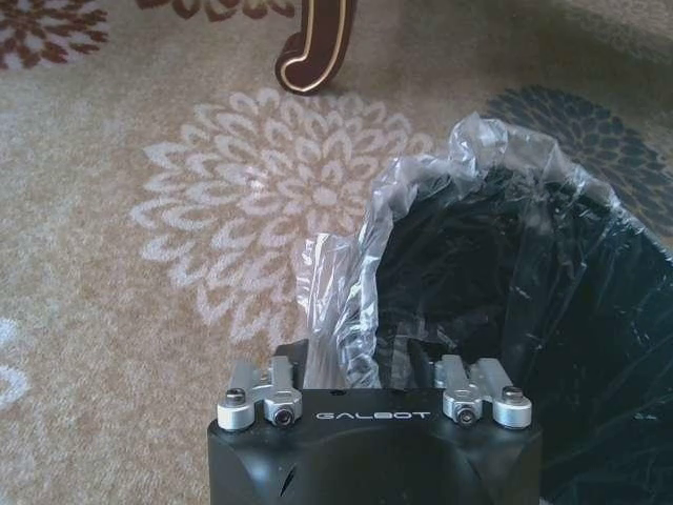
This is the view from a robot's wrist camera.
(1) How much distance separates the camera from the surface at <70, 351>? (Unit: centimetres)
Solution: The depth of the surface at <70, 351> is 38.3 cm.
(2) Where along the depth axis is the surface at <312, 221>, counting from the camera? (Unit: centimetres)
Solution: The range from the camera to the surface at <312, 221> is 51.9 cm.
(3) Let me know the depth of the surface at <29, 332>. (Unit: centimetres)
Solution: The camera is separated from the surface at <29, 332> by 38.4 cm.
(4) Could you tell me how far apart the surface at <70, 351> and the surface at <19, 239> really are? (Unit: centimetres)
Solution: The vector from the surface at <70, 351> to the surface at <19, 239> has a length of 14.2 cm.
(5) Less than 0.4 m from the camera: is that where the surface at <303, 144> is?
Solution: no
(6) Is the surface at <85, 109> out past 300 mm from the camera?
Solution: yes
